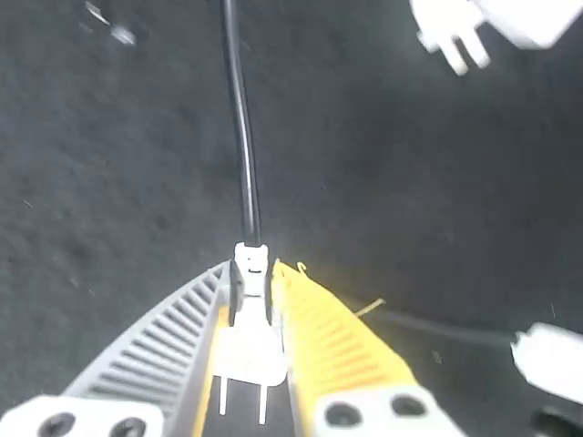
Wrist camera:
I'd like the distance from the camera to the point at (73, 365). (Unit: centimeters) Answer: 24.3
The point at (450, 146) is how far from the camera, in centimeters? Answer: 19.0
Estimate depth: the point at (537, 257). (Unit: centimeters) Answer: 21.7
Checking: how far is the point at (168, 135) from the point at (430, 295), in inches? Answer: 6.2
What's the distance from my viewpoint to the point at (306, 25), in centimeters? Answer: 16.6
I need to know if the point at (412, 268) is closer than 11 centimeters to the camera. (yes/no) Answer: no
